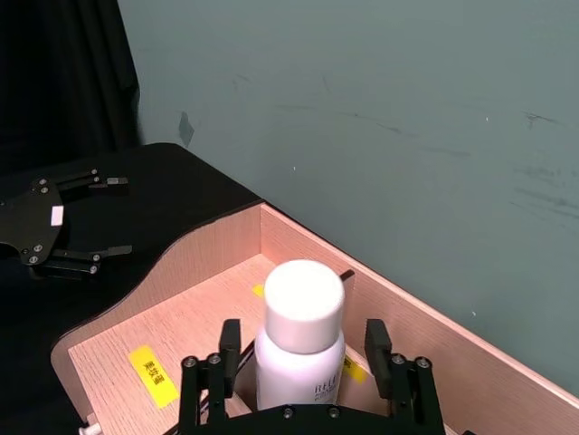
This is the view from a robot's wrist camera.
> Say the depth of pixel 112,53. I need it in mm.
approximately 808 millimetres
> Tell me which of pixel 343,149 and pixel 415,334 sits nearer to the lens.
pixel 415,334
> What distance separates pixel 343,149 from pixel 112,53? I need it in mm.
approximately 665 millimetres
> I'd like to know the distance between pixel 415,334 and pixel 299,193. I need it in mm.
approximately 329 millimetres
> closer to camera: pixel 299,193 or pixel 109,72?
pixel 299,193
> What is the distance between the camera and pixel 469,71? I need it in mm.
approximately 298 millimetres
